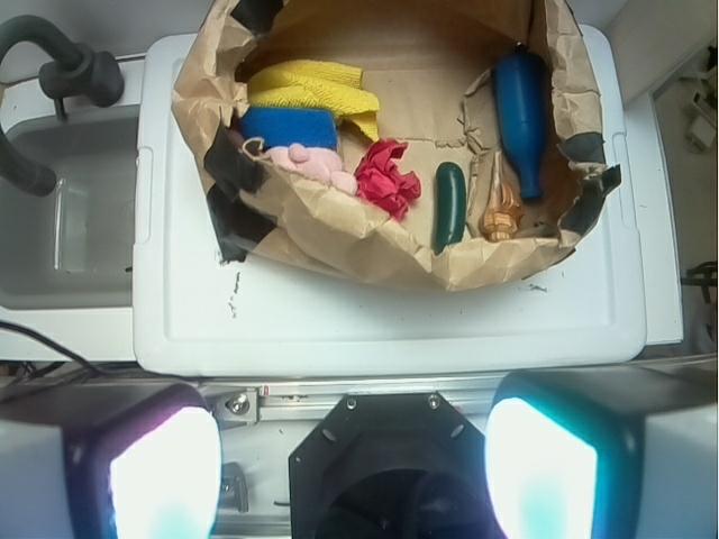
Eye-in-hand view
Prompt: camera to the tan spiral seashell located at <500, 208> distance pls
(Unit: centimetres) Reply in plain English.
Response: Approximately 26.9 cm.

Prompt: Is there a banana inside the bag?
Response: No, there is no banana inside the bag.

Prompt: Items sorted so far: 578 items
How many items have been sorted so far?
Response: So far, 578 items have been sorted.

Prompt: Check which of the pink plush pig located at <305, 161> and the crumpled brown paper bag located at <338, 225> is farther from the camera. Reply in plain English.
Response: My answer is the pink plush pig.

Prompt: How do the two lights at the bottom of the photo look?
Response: They look very bright and washed out, with pink and cyan tints at their edges.

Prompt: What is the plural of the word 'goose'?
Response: Geese

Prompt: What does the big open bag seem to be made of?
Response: It seems to be made of brown paper.

